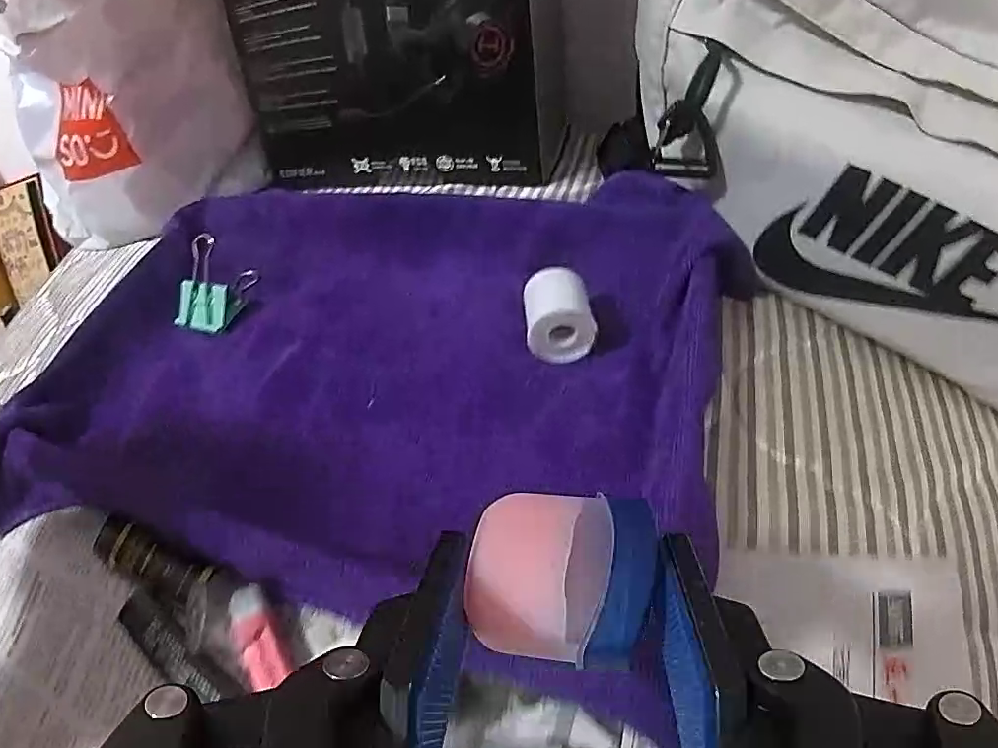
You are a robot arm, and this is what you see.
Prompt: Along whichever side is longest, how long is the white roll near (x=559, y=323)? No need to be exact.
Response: Somewhere around 4 cm.

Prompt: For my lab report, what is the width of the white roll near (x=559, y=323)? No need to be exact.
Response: Maybe 3 cm.

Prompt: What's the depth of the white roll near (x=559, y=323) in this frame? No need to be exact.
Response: Somewhere near 25 cm.

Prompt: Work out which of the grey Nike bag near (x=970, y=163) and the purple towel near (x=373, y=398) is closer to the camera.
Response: Going with the grey Nike bag.

